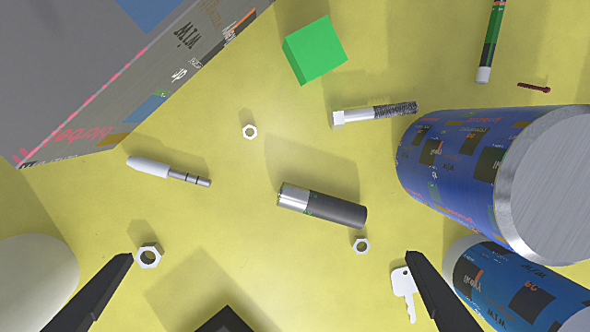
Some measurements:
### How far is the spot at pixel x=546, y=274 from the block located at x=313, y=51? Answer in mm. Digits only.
198

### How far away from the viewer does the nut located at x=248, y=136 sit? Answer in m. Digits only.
0.219

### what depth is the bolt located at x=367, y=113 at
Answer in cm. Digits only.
21.8

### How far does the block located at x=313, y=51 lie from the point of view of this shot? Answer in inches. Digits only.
7.5

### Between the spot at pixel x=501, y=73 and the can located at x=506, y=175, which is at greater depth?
spot at pixel x=501, y=73

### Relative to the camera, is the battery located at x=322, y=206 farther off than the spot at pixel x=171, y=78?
yes

